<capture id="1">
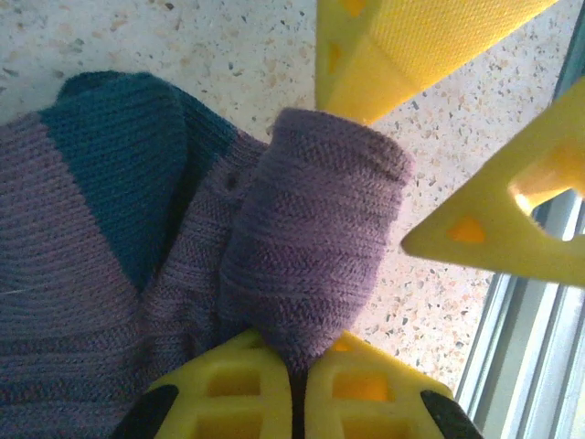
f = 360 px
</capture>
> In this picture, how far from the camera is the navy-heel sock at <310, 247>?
Roughly 7.0 centimetres.
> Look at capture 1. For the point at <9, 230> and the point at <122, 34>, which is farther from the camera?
The point at <122, 34>.
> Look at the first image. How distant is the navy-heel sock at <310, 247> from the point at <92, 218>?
Roughly 4.3 centimetres.
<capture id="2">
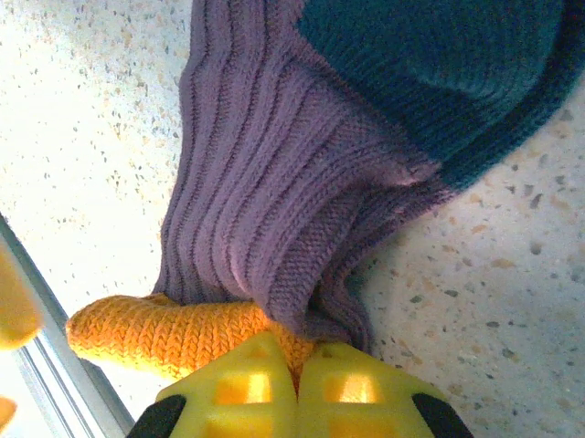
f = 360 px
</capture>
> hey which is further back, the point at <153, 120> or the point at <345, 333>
The point at <153, 120>.
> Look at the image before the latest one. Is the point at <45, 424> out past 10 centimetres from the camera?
No.
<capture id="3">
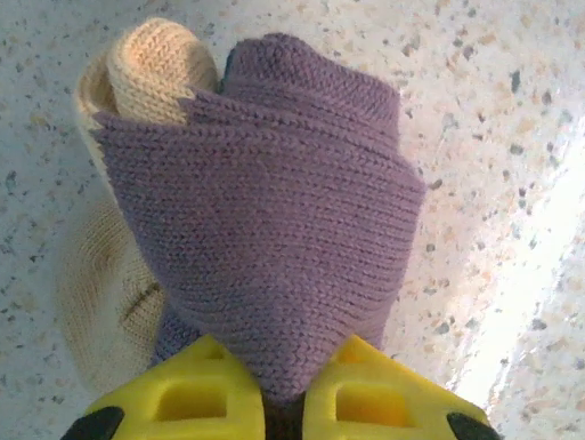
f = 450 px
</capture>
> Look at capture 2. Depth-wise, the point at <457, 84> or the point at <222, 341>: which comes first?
The point at <457, 84>.
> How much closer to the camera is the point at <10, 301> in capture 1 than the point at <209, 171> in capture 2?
3.3 centimetres.
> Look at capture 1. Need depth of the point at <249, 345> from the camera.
Roughly 7.9 centimetres.
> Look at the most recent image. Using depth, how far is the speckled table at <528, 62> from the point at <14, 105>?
Roughly 14.7 centimetres.
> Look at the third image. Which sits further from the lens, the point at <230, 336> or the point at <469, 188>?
The point at <469, 188>.
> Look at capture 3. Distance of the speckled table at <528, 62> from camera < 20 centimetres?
Yes.
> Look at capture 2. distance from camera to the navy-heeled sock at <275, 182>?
Roughly 8.3 centimetres.
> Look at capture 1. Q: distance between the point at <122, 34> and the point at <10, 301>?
Roughly 7.0 centimetres.
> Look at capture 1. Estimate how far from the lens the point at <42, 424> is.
Roughly 7.3 centimetres.
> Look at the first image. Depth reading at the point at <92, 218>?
Roughly 6.9 centimetres.
